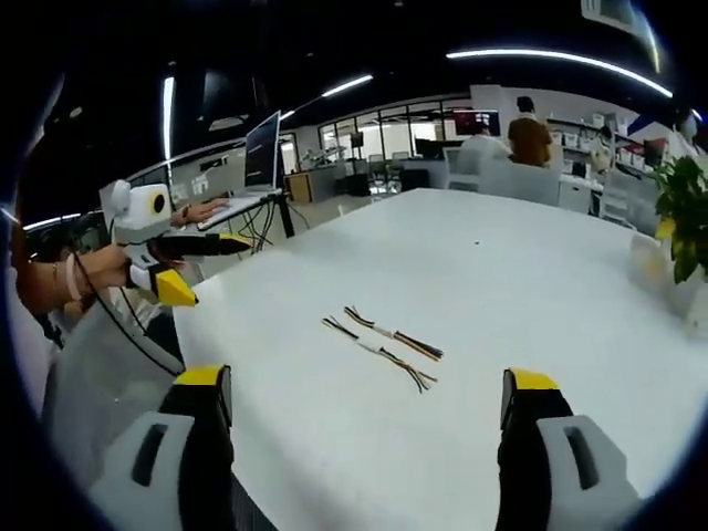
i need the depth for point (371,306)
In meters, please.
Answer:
About 0.351 m
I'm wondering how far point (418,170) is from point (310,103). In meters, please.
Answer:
About 3.153 m
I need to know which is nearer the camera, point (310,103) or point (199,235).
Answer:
Point (199,235)
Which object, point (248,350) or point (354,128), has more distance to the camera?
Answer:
Point (354,128)
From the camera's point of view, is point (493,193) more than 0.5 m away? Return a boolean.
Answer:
True
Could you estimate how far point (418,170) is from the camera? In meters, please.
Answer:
About 4.116 m
